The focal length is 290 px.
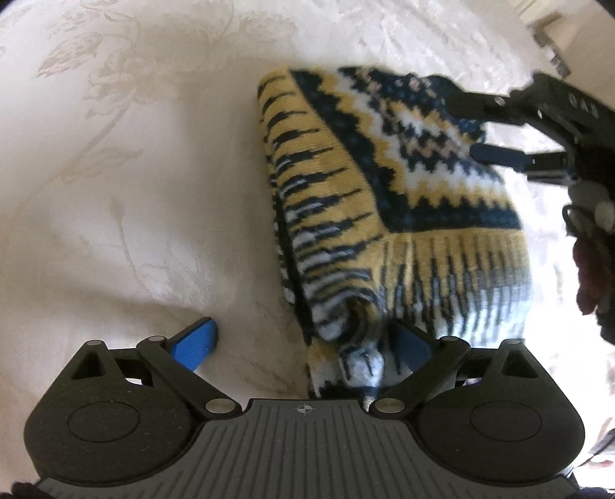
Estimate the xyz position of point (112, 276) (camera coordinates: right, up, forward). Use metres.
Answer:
(-0.094, -0.010, 0.116)

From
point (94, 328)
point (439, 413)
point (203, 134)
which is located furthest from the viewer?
point (203, 134)

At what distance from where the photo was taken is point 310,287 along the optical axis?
12.3 centimetres

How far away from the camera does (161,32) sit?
137 mm

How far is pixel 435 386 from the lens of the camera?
6.7 centimetres

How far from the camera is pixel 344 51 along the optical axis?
18.5cm

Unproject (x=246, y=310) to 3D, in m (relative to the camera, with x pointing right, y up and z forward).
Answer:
(-0.029, -0.027, 0.140)

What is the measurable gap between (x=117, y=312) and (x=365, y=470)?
4.94 inches

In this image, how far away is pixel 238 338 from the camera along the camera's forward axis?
0.135 m

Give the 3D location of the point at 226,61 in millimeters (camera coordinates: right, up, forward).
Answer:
(-53, 131, 155)

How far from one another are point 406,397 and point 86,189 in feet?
0.551

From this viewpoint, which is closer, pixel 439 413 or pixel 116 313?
pixel 439 413

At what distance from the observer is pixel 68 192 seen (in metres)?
0.112

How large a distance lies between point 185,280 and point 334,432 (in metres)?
0.105

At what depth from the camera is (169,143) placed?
0.139 meters

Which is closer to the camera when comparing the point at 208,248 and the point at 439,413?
the point at 439,413

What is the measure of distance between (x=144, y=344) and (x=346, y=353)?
0.270 feet

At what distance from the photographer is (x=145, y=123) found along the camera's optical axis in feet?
0.443

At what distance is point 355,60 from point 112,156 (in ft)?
0.617

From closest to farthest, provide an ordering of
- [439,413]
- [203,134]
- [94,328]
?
[439,413], [94,328], [203,134]

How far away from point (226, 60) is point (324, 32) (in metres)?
0.090

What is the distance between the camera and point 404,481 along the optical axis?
0.037 meters
